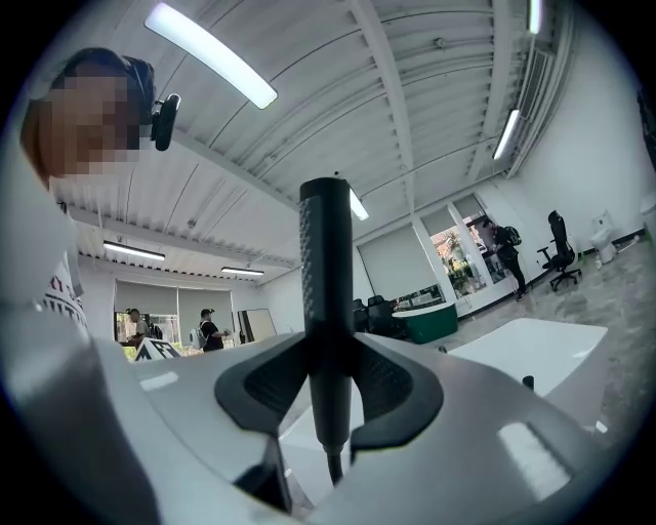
How far is pixel (263, 127) from where the picture was taken, in cm? Answer: 118 centimeters.
What depth does the camera see pixel (188, 256) at, in cm? Answer: 271 centimeters.
Along the viewing direction, how far away is pixel (209, 168), in cm? Answer: 133 centimeters.
Between pixel (285, 159) and pixel (442, 276), which is at greater depth? Answer: Pixel (442, 276).
Need to know the nearer one: pixel (213, 259) or pixel (233, 213). Answer: Pixel (233, 213).
How far are pixel (209, 168) and pixel (263, 127) from each other, in cm? Answer: 78 centimeters.
Taking depth into account, what's the distance between pixel (233, 213) and pixel (442, 276), in cm? Answer: 415 centimeters.
